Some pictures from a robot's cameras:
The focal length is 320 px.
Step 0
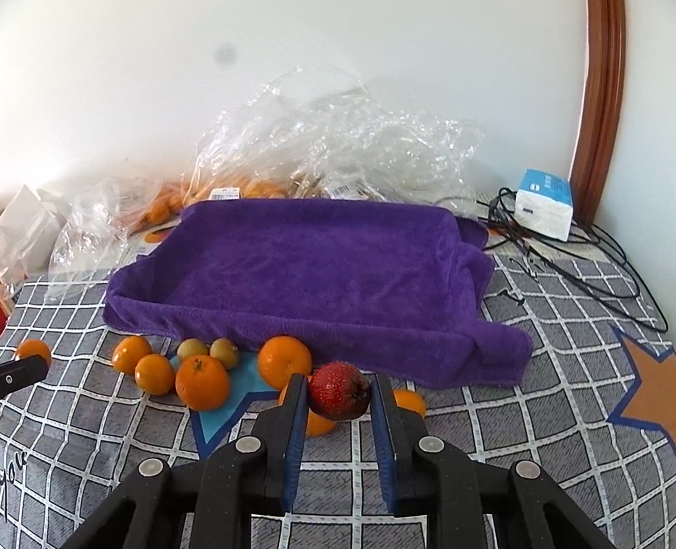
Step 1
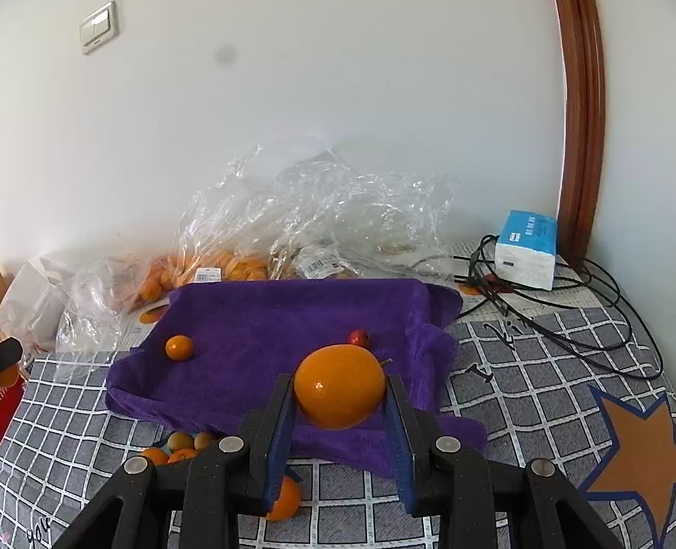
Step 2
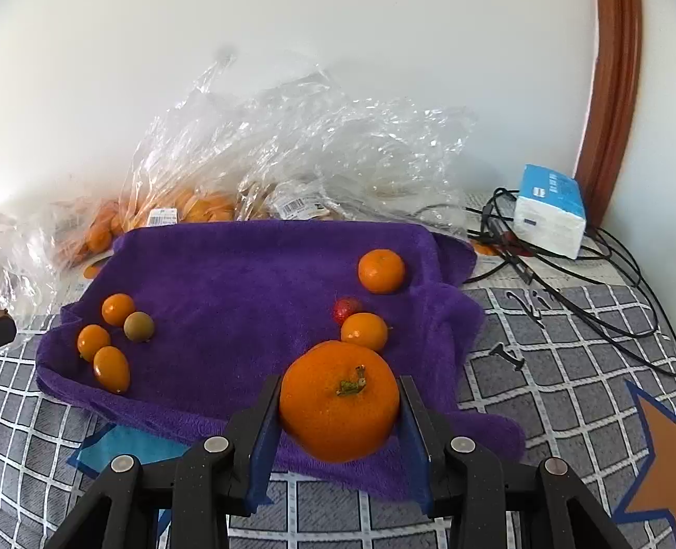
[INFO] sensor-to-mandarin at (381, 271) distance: 26 centimetres.
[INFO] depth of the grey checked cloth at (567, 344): 22 centimetres.
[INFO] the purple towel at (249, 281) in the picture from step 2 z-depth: 29 centimetres.
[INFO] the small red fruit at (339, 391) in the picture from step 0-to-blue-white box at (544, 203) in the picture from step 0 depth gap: 27 centimetres.
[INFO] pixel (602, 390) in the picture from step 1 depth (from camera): 23 centimetres.
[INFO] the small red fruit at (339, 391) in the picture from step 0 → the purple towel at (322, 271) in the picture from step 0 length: 23 centimetres.
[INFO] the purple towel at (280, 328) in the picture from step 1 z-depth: 38 centimetres.
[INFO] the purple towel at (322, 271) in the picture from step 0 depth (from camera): 33 centimetres.
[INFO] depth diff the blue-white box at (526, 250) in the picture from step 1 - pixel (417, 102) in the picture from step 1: -6 centimetres.
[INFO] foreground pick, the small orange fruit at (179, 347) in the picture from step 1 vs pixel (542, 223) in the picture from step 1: The small orange fruit at (179, 347) in the picture from step 1.
